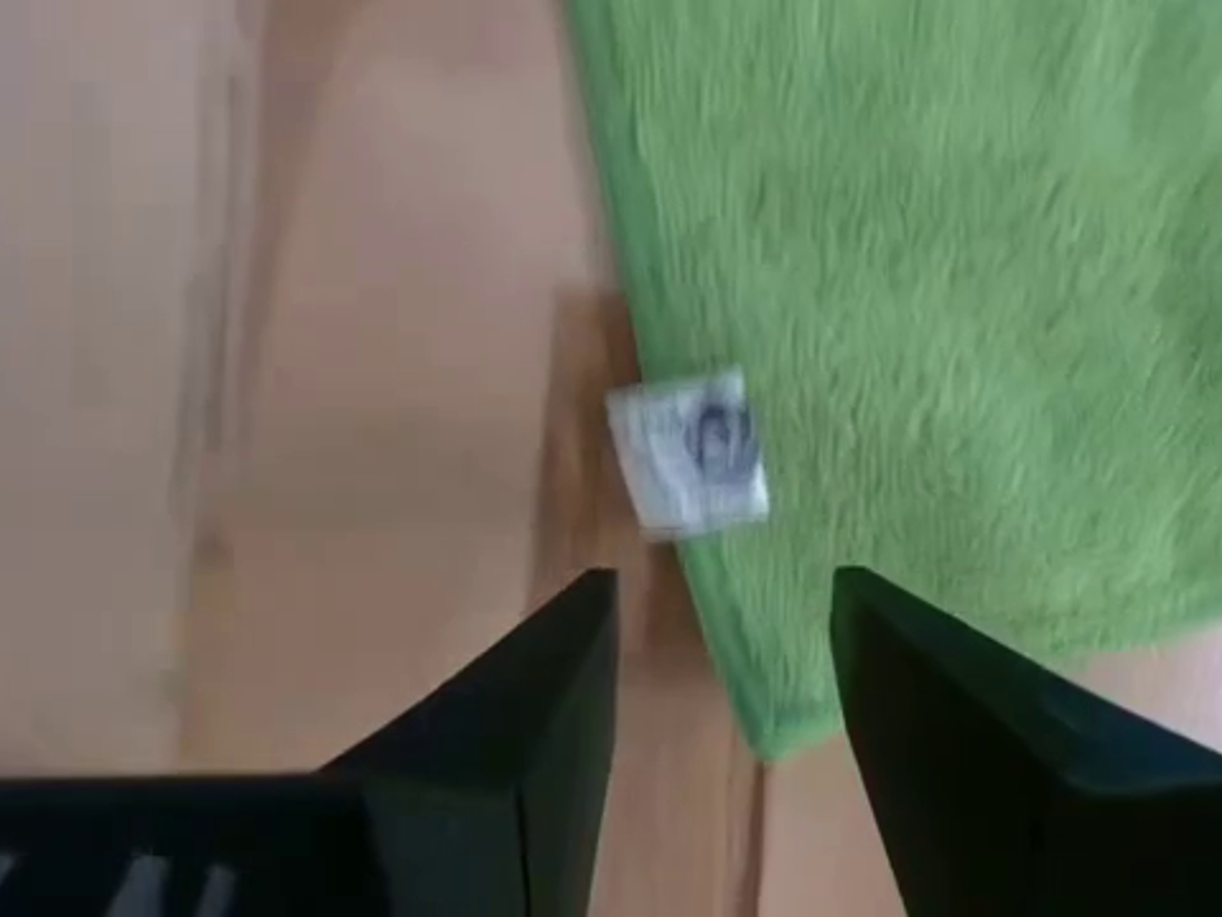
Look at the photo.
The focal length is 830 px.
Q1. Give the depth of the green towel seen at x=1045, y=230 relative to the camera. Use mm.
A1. About 118 millimeters

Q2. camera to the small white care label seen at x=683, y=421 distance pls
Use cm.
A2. About 11.4 centimeters

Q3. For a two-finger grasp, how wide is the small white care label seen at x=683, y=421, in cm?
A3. About 1.9 centimeters

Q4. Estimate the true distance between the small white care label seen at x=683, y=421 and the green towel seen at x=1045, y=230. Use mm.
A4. About 60 millimeters

